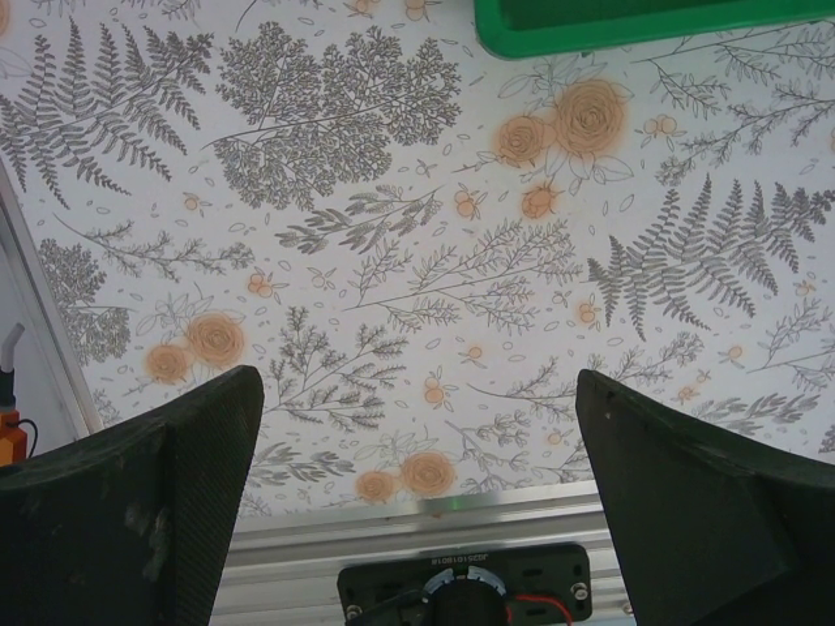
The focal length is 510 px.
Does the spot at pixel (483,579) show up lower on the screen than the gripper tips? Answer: Yes.
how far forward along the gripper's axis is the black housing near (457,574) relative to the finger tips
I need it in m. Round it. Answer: 0.02 meters.
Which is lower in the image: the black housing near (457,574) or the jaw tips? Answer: The black housing near (457,574).
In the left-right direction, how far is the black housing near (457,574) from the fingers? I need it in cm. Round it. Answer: Right: 3 centimeters.
